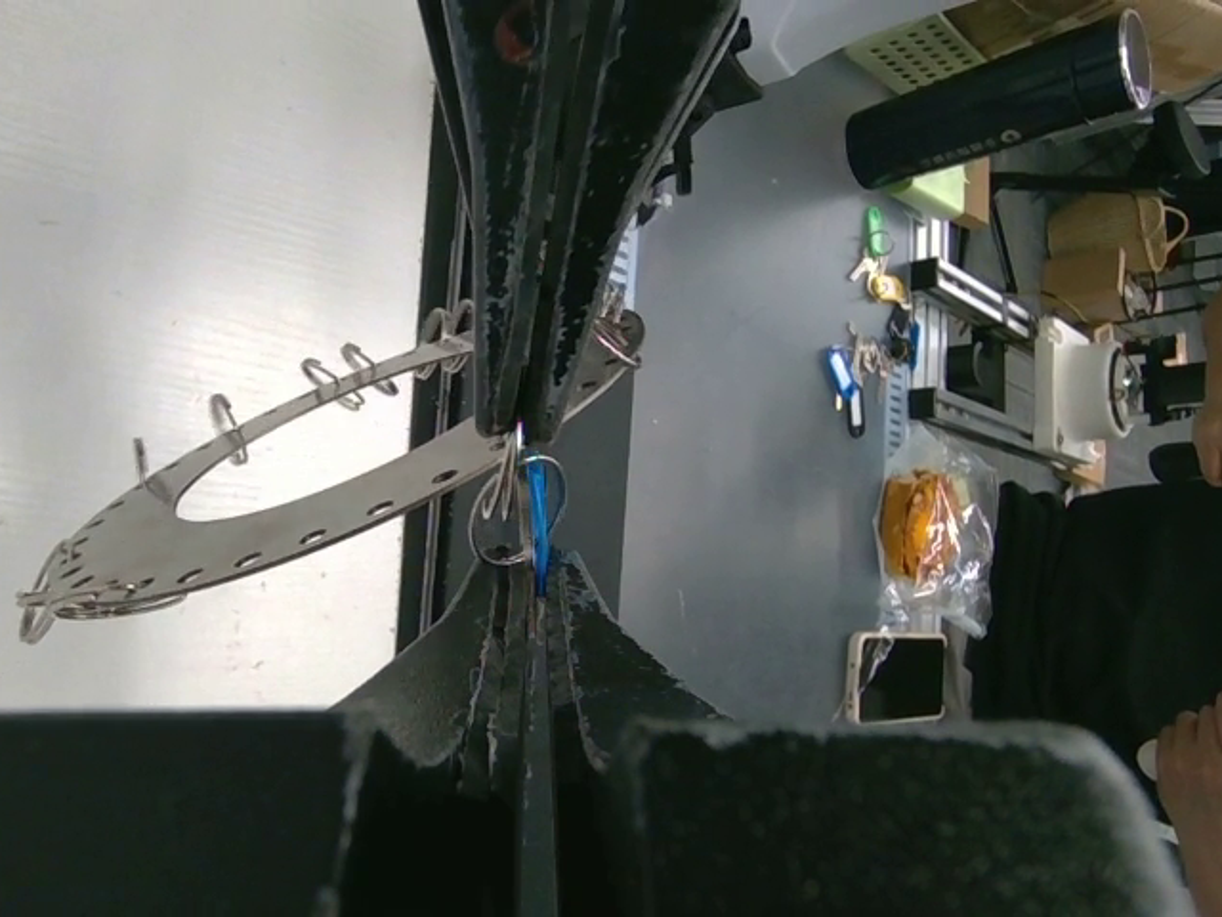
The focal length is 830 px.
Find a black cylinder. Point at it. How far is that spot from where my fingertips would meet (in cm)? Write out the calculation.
Where the fingertips would meet: pixel (538, 569), depth ≈ 14.9 cm
Black cylinder: pixel (1062, 85), depth ≈ 60.4 cm
Ahead = object depth - fingertip depth = 60.4 - 14.9 = 45.5 cm
Right of the fingertips ≈ 38.2 cm
Down from the fingertips ≈ -29.9 cm
Straight-line distance = √(ahead² + right² + down²) = √(45.5² + 38.2² + (-29.9)²) = 66.5 cm
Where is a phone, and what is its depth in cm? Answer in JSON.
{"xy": [892, 660], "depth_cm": 71.6}
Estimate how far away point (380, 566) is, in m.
0.410
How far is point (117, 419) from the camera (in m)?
0.334
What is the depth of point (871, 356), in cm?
73.8
